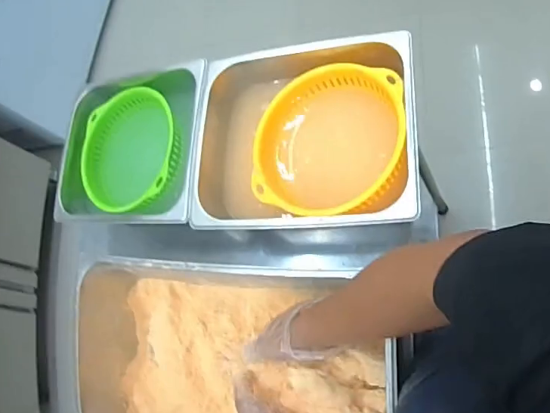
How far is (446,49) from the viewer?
5.165 ft

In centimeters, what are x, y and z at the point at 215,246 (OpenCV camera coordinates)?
(-9.5, 6.4, 72.1)

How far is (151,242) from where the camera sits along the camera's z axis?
755 mm

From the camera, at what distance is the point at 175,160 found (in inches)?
28.67

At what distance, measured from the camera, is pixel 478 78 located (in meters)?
1.601

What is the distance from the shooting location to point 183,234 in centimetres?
73.6

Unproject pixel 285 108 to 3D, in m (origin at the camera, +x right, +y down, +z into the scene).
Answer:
(0.013, -0.139, 0.653)

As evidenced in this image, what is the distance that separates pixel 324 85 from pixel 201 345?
0.464 metres

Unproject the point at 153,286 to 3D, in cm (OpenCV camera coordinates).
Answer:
(-21.2, 14.0, 77.2)

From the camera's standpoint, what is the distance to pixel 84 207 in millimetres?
795

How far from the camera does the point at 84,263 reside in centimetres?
81.3

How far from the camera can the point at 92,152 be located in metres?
0.781

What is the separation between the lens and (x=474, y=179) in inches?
59.76
